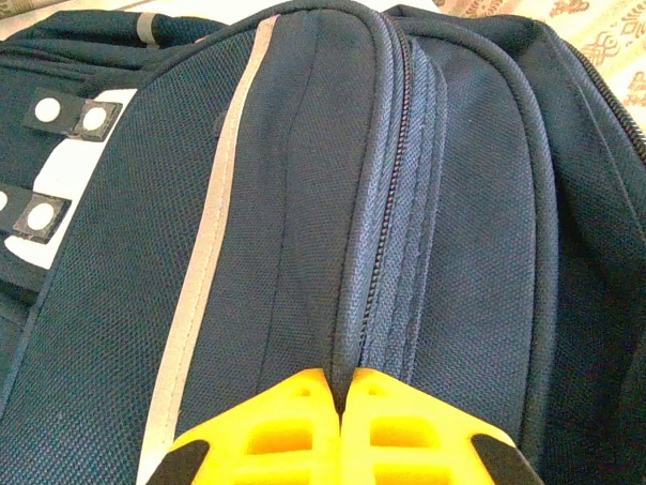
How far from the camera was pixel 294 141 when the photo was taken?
0.117 m

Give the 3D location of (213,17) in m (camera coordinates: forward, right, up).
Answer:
(0.412, -0.109, 0.224)

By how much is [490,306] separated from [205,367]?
81 millimetres

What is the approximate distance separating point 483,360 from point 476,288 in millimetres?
19

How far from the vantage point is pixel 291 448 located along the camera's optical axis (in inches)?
2.85

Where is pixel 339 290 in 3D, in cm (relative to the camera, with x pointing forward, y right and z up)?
(9.1, 0.4, -1.0)

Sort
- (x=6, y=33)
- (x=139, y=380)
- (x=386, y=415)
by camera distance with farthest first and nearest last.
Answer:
(x=6, y=33)
(x=139, y=380)
(x=386, y=415)

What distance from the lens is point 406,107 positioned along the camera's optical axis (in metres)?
0.107

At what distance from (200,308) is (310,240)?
0.146 feet

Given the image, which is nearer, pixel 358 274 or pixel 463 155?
pixel 358 274

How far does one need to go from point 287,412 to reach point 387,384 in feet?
0.068

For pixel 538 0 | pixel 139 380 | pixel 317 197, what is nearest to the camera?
pixel 317 197

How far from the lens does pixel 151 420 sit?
12.1cm

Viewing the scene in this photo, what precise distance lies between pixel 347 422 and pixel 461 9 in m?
0.653

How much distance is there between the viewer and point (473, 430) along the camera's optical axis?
0.213 ft

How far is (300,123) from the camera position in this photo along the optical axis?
0.119 metres

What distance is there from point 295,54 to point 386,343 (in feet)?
0.304

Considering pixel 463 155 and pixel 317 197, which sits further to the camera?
pixel 463 155

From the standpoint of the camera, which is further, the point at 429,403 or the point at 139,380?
the point at 139,380

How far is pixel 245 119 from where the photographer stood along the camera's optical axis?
13.2cm

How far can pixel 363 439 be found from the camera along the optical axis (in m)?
0.064

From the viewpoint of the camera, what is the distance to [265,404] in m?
0.076

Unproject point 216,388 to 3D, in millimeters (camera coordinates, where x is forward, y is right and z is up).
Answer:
(116, -29, -40)
